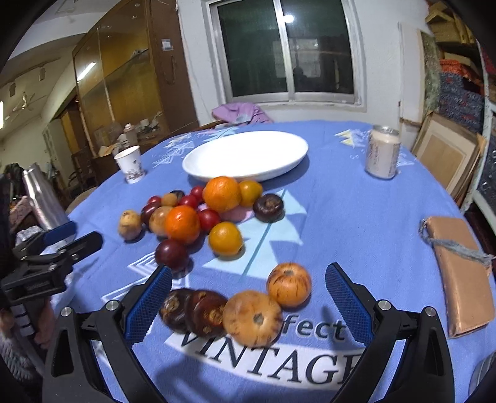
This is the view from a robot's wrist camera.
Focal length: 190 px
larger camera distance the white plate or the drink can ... The white plate
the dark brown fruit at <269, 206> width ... 39mm
